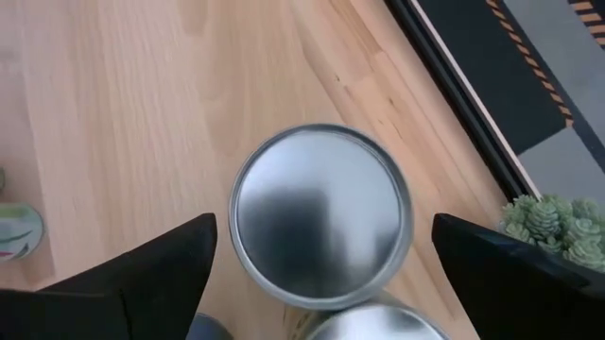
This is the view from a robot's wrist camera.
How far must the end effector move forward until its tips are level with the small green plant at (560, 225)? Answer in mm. 132
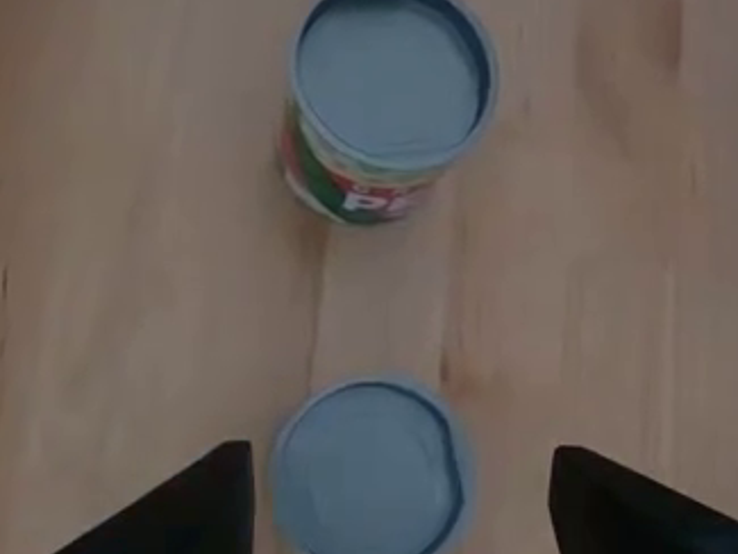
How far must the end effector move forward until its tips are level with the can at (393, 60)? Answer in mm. 147
